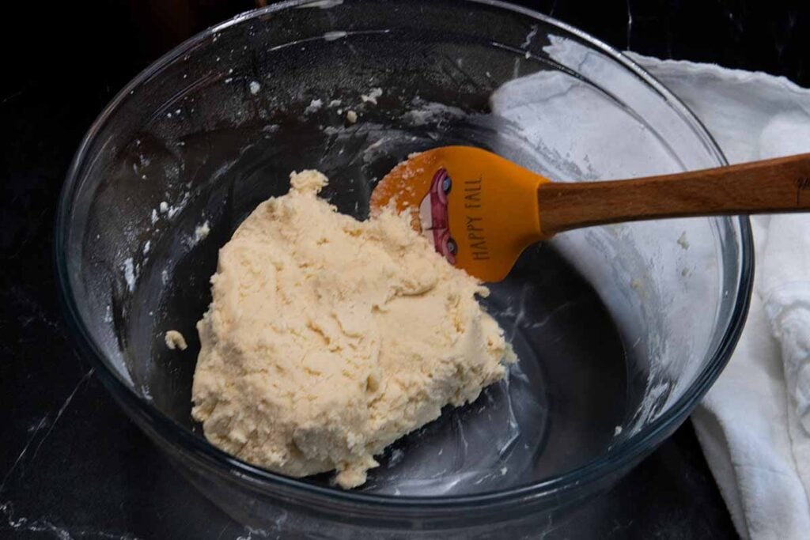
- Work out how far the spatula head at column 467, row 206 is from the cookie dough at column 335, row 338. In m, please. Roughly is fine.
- About 0.08 m.
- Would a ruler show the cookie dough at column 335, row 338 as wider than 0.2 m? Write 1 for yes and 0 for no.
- 0
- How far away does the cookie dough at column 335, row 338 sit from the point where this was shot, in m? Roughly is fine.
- About 0.45 m.
